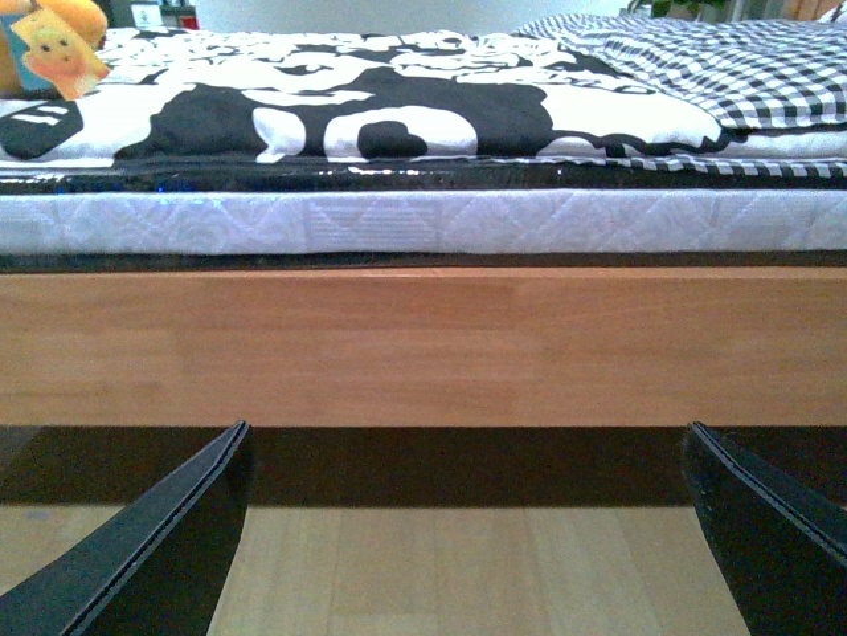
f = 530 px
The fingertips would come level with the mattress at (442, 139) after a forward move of 385 mm.
